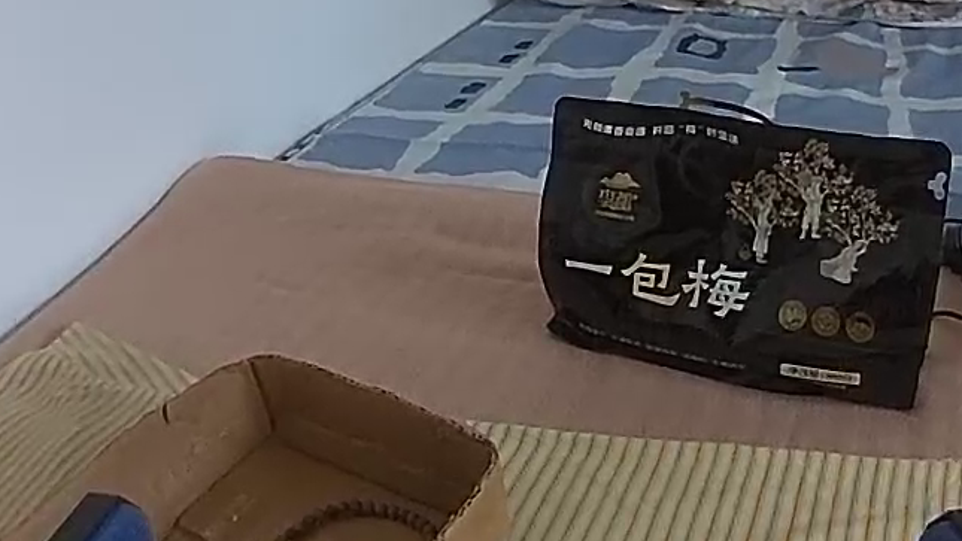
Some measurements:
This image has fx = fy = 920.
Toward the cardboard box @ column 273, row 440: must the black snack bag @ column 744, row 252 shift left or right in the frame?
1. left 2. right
1
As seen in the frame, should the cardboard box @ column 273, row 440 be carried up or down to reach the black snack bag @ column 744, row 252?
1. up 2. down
1
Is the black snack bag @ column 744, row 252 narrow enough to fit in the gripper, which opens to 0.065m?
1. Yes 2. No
2
